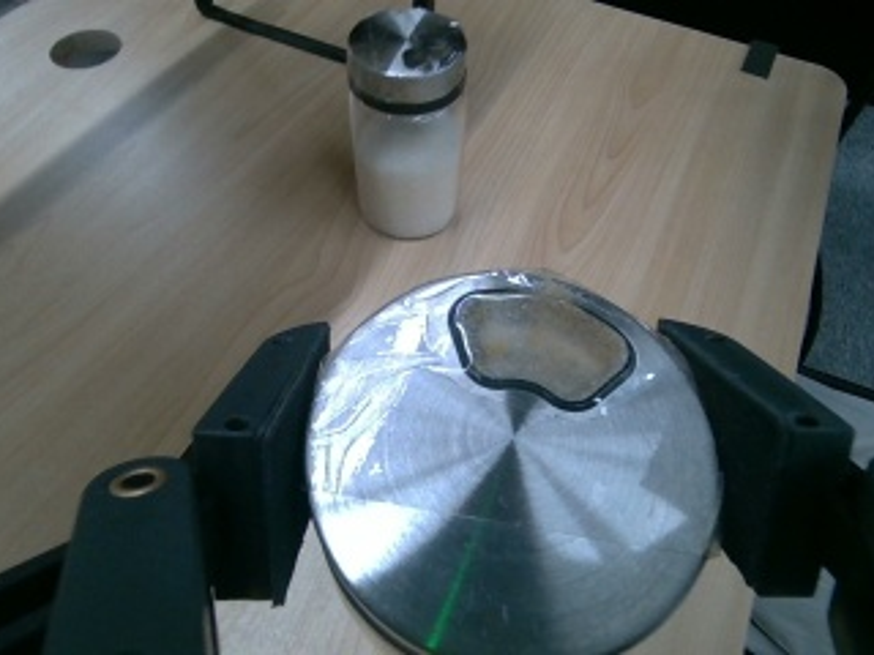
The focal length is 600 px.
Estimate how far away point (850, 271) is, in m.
1.263
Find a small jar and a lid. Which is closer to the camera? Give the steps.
Small jar: at (408, 47), depth ≈ 38.4 cm
Lid: at (514, 476), depth ≈ 7.7 cm
Depths: 7.7 < 38.4
Closer: lid
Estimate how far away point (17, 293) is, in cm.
44.2
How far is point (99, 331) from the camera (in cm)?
42.7
